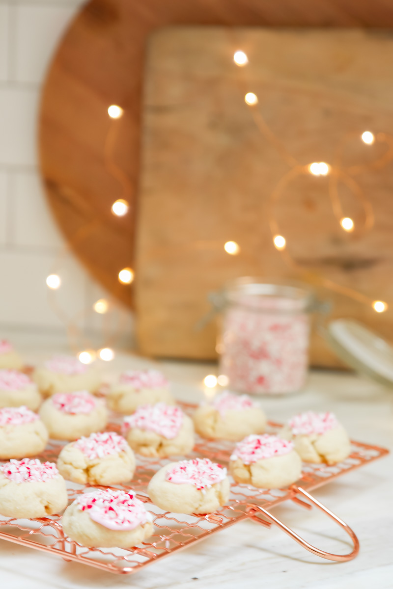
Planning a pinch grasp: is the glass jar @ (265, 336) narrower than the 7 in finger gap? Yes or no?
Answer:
yes
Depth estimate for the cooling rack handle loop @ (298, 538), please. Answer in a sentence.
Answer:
The cooling rack handle loop @ (298, 538) lies at roughly 25.1 in from the camera.
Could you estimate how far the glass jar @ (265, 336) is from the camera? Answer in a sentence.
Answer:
The range from the camera to the glass jar @ (265, 336) is 37.2 in.
